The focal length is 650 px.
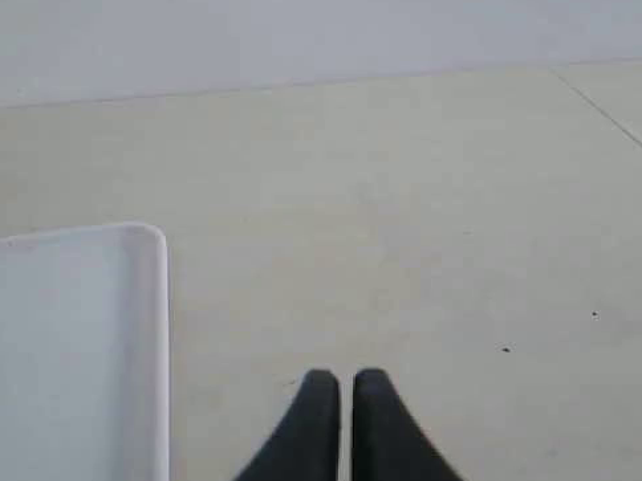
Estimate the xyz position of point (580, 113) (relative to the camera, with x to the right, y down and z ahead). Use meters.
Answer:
(0.253, -0.124, 0.629)

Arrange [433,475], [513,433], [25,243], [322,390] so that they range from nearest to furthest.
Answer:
[433,475] < [322,390] < [513,433] < [25,243]

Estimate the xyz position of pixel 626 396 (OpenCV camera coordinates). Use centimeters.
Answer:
(16.2, 8.3, 34.0)

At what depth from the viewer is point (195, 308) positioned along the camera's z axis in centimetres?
41.4

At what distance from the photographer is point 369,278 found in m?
0.430

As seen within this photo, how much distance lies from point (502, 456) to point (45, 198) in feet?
1.305

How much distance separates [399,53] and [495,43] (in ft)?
0.350

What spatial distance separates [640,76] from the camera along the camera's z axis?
0.699 metres

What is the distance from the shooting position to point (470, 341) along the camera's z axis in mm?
379

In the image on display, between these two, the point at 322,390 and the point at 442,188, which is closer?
the point at 322,390

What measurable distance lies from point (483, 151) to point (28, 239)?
370 millimetres

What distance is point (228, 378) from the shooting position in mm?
364

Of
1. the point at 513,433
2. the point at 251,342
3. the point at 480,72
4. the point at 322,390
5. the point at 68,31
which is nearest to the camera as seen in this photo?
the point at 322,390

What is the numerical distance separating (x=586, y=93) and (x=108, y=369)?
1.774ft

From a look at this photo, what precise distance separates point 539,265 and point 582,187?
11.8 centimetres

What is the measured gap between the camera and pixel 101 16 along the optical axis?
628mm

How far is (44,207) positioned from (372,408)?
1.566 ft

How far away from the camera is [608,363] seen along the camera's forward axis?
1.181ft

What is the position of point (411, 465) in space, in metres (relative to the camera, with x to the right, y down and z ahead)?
(0.012, 0.029, 0.083)

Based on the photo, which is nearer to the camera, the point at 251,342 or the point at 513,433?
the point at 513,433

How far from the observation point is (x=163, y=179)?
0.549 meters

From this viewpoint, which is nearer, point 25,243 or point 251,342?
point 251,342

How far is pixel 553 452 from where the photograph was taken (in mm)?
315
